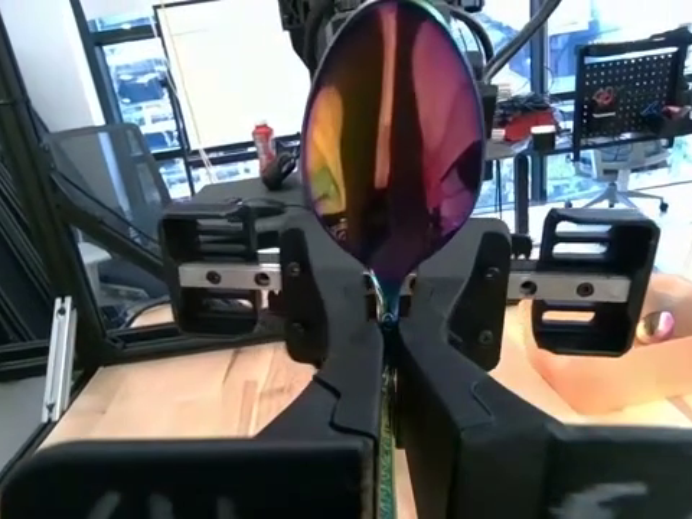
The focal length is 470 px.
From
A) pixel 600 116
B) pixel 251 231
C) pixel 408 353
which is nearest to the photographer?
pixel 408 353

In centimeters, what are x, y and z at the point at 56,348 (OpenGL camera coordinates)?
(-35.3, -10.8, -56.6)

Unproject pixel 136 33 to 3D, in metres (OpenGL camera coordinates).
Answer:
(-1.336, 1.437, -2.957)

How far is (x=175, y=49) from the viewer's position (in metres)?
2.838

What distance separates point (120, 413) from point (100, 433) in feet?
0.115

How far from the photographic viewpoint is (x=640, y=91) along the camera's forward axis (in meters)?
2.042

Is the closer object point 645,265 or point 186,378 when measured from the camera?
point 645,265

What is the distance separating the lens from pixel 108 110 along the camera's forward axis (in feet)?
9.931

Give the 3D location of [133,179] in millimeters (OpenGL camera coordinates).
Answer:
(-1080, 407, -2368)

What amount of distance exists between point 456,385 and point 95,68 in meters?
3.516

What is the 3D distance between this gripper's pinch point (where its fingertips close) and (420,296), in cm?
3.7

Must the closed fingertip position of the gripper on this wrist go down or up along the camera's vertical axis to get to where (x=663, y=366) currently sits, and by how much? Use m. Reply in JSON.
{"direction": "down", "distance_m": 0.078}

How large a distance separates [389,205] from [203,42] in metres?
3.131

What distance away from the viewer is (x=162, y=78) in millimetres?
3038

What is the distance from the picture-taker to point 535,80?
3241 mm

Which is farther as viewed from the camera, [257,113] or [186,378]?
[257,113]

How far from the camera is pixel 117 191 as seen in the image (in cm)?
225.4

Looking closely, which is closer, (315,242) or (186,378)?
(315,242)

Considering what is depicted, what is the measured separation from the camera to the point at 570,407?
1.461 ft

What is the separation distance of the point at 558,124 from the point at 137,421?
91.91 inches

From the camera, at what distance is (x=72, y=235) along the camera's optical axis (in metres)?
0.577

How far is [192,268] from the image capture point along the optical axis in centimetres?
18.8

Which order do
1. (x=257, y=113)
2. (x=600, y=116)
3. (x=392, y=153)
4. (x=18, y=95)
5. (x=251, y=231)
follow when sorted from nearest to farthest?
1. (x=392, y=153)
2. (x=251, y=231)
3. (x=18, y=95)
4. (x=600, y=116)
5. (x=257, y=113)

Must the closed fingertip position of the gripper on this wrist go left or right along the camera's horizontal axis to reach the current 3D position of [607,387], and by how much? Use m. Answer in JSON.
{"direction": "right", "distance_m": 0.228}

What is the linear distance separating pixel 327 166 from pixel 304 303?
0.071m

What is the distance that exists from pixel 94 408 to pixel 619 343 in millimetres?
558

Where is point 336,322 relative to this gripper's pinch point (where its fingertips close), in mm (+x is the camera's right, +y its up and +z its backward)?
(-13, 1, -25)
